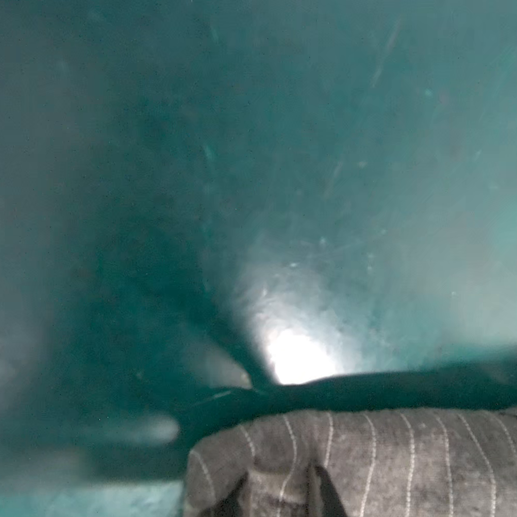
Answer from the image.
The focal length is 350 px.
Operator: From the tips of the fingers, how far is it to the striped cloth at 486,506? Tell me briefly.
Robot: 61 millimetres, roughly.
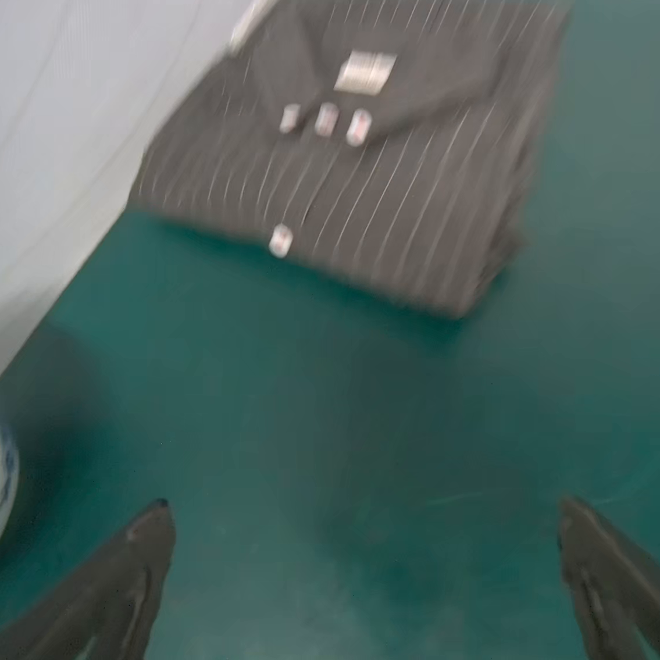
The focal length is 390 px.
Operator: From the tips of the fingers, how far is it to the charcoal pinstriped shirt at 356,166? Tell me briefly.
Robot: 181 millimetres, roughly.
